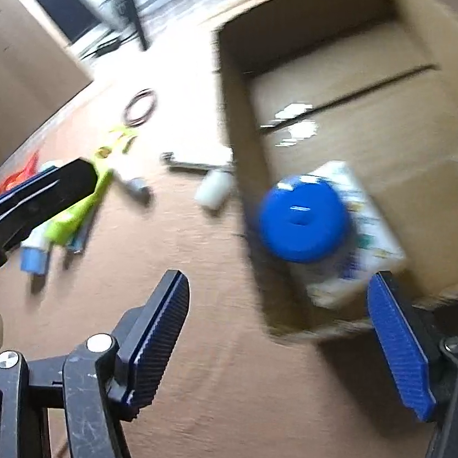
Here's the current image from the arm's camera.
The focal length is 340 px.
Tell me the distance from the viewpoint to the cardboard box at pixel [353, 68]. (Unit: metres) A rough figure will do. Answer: Around 0.27 m.
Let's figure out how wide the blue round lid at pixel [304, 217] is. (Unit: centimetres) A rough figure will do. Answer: Maybe 5 cm.
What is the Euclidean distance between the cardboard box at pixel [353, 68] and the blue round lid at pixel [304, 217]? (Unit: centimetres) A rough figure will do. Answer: Roughly 15 cm in a straight line.
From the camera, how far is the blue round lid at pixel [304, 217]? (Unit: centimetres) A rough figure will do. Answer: I'd estimate 18 cm.
